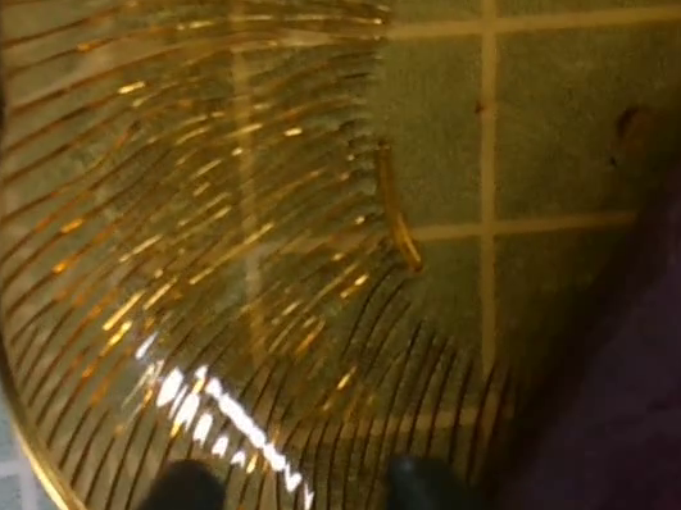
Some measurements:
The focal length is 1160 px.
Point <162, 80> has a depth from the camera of 20.9cm.
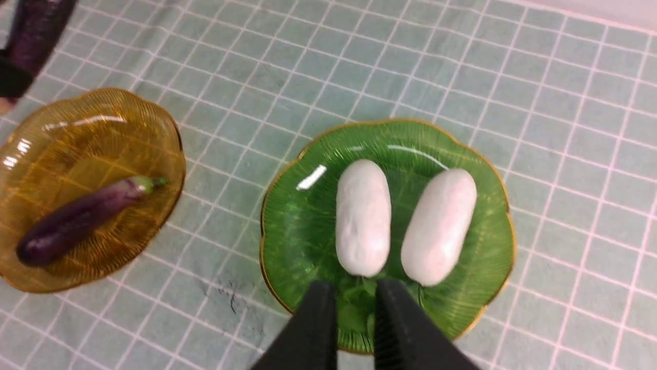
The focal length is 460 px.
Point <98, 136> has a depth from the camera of 57.9cm.
